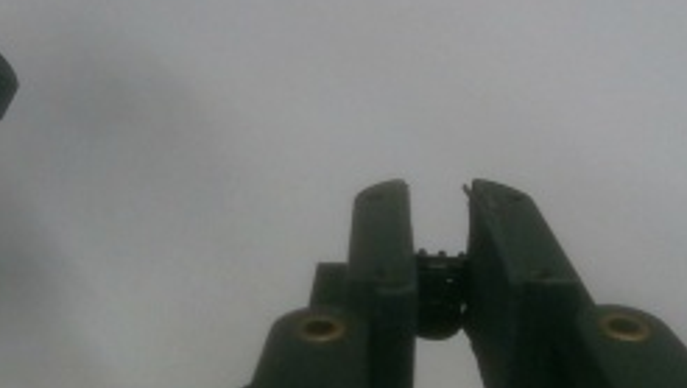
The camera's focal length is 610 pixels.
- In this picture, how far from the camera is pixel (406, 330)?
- 2.9 inches
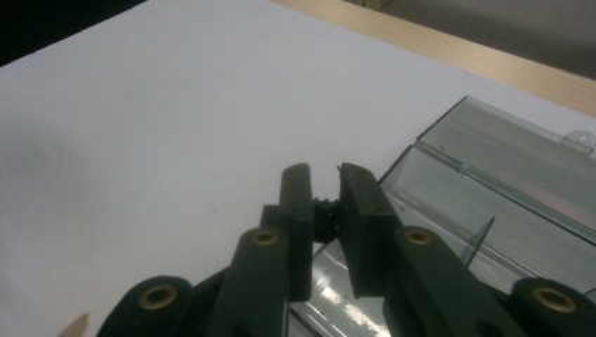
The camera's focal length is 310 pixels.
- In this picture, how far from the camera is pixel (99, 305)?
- 7.2 inches
